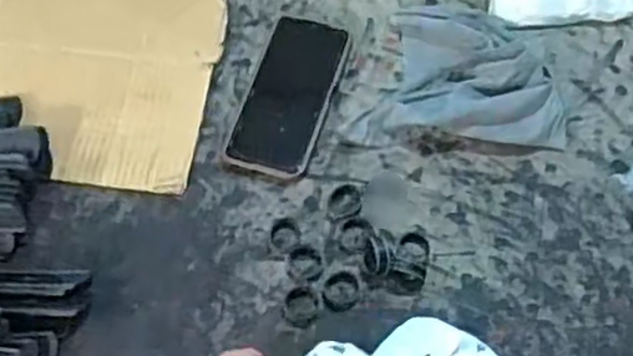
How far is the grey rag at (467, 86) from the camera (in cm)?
72.1
